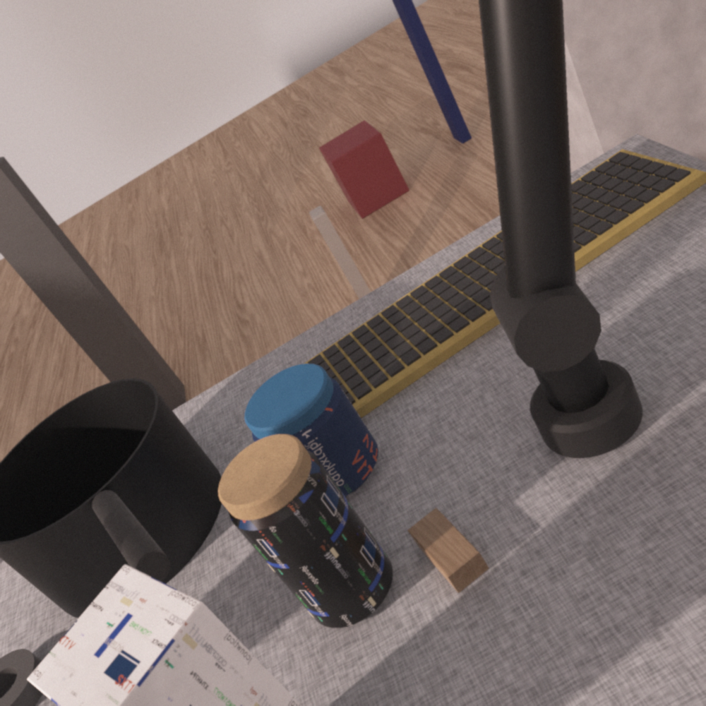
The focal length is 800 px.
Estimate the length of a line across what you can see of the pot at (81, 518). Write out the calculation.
Real size ≈ 18.7 cm
Edge pixels: (15, 570), (190, 435)
Apparent size = sqrt((190 - 15)^2 + (570 - 435)^2) = 221 px
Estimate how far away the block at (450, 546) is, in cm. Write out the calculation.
Real size ≈ 2.8 cm
Edge pixels: (433, 562), (463, 536)
Apparent size = sqrt((463 - 433)^2 + (562 - 536)^2) = 40 px
Distance = focal length * real size / apparent size = 800 * 2.8 / 40 = 56.0 cm
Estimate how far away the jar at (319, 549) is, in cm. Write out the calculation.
Real size ≈ 14.7 cm
Edge pixels: (244, 449), (368, 615)
Apparent size = sqrt((368 - 244)^2 + (615 - 449)^2) = 207 px
Distance = focal length * real size / apparent size = 800 * 14.7 / 207 = 56.8 cm
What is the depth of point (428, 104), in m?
3.463
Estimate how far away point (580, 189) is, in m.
0.858
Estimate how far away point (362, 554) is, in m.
0.554
